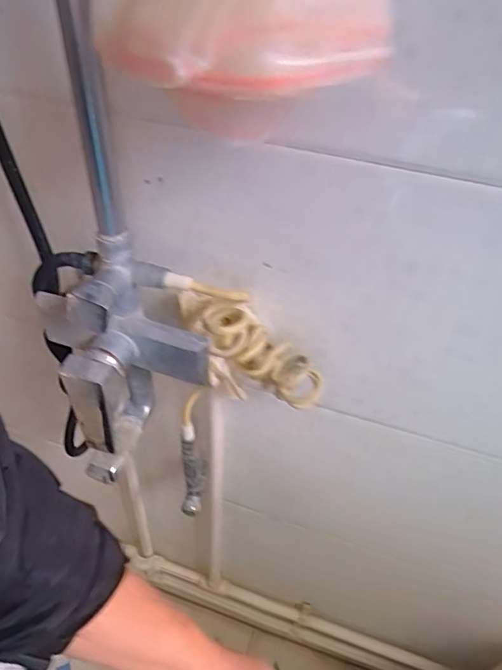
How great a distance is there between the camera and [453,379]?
1.597ft

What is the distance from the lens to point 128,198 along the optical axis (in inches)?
18.34

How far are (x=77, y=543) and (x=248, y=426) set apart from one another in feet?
0.988

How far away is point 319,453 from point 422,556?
0.249 meters

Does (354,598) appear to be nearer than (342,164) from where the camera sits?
No

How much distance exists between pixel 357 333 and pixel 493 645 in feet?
2.194

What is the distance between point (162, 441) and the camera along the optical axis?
2.602 feet

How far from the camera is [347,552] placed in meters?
0.780

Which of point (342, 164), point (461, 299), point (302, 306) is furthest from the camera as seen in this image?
point (302, 306)

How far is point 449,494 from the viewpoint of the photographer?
60.7 centimetres

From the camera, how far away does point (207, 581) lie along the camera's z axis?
943 millimetres

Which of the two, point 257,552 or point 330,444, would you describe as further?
point 257,552

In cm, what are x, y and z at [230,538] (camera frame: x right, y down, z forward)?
(-3.6, 35.2, 84.5)

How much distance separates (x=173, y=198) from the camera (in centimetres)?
44.9

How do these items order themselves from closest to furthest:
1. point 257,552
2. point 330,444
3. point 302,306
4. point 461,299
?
point 461,299
point 302,306
point 330,444
point 257,552

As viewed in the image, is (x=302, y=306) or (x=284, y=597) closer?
(x=302, y=306)

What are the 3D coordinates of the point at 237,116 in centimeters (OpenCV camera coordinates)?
(-0.7, -11.4, 25.5)

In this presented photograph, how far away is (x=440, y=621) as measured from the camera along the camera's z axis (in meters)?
0.813

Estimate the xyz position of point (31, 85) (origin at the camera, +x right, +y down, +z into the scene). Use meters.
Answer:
(-0.192, -0.218, 0.427)

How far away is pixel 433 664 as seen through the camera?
35.20 inches

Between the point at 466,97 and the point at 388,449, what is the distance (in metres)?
0.391

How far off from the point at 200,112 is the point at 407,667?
3.437ft

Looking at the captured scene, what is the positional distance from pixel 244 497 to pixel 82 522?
406mm
